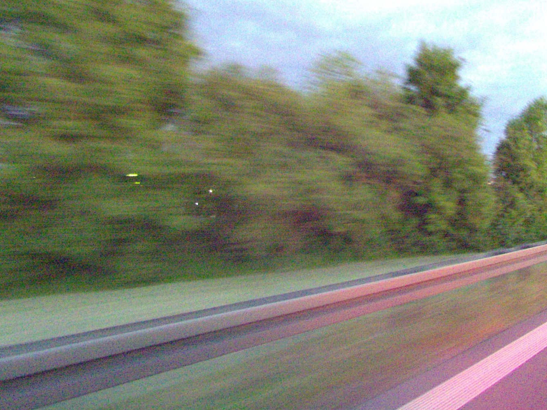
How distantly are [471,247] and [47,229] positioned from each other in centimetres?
1656

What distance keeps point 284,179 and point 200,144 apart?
267 cm

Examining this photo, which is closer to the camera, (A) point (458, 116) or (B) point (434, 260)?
(B) point (434, 260)

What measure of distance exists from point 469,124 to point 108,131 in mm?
11878

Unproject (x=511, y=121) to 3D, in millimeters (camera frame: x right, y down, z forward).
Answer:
(14666, -4947, 23585)

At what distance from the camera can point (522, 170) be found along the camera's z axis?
19756mm

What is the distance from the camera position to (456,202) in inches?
583

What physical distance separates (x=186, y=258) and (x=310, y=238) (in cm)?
465

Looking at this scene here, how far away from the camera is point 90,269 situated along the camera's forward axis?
12.7 metres

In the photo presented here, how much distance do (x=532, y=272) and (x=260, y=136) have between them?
876cm

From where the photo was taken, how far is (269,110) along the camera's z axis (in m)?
12.8

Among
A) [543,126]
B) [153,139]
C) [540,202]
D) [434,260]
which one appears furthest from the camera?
[543,126]

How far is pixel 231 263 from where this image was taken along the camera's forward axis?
12874 mm

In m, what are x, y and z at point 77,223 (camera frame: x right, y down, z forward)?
(-4.92, 0.43, 10.74)

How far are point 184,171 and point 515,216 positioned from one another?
15927mm

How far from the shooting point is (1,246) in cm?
1141

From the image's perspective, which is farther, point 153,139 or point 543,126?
point 543,126

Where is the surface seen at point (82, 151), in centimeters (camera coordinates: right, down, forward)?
(-527, -144, 1176)

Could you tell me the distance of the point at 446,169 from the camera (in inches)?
654

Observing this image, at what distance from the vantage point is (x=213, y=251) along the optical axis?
14702 mm

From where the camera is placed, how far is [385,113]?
16592 millimetres

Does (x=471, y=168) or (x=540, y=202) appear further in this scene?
(x=540, y=202)

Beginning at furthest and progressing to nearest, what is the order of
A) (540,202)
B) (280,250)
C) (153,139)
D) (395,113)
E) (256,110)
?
(540,202), (395,113), (280,250), (256,110), (153,139)
